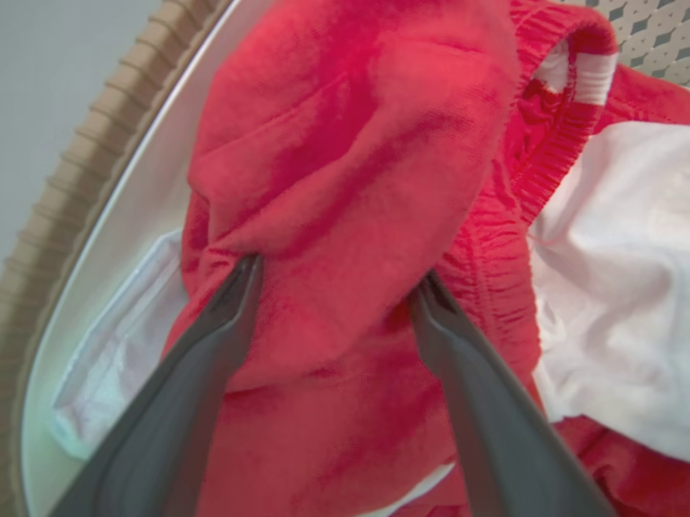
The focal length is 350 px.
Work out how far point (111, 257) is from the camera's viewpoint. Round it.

I'd estimate 9 centimeters.

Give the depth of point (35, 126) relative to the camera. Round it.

About 22 centimeters from the camera.

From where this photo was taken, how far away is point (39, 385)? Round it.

Roughly 8 centimeters.

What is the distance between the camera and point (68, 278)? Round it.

Estimated at 8 centimeters.

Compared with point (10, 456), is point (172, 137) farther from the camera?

yes

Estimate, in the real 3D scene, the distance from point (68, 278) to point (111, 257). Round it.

1 centimeter or so.

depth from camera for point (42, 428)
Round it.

I'd estimate 8 centimeters.

